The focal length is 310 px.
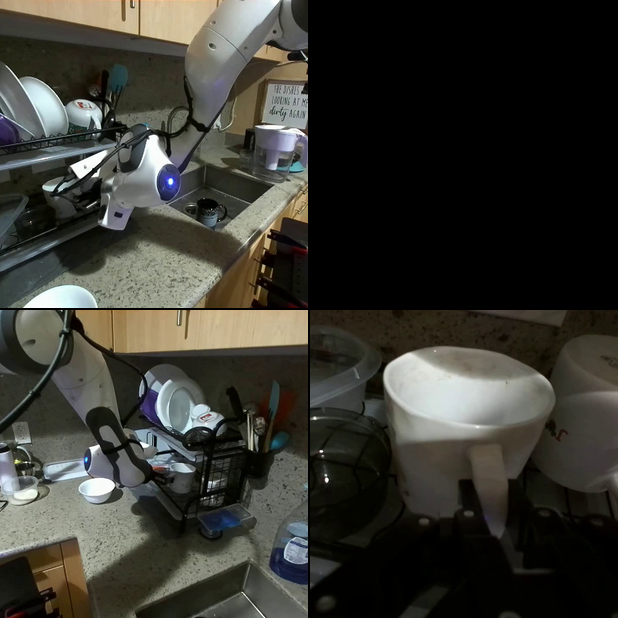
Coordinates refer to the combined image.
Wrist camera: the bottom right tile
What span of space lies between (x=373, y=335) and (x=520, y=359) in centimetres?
16.7

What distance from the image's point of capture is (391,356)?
366mm

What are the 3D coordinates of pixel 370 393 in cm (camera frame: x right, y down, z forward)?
(-11.2, -8.4, 36.3)

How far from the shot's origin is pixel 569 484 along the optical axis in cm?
28.6

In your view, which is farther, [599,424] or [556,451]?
[556,451]

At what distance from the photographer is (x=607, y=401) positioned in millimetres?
227

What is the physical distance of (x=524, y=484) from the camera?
291mm

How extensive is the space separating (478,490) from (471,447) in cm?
2.5

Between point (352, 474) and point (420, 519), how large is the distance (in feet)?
0.531

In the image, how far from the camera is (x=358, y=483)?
0.253 metres

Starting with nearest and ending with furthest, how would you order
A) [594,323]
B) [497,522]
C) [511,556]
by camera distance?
1. [497,522]
2. [511,556]
3. [594,323]

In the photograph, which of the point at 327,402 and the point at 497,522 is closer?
the point at 497,522

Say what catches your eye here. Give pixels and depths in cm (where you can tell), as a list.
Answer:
- dark glass bowl (312, 460)
- mug (444, 438)
- upturned cup (603, 429): 24.0 cm

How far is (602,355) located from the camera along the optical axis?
0.251 metres

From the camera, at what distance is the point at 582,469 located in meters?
0.270

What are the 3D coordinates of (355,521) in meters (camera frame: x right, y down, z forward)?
(-0.075, 0.040, 0.211)

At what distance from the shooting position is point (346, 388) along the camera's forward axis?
247 mm

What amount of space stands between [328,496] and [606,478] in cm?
22.7
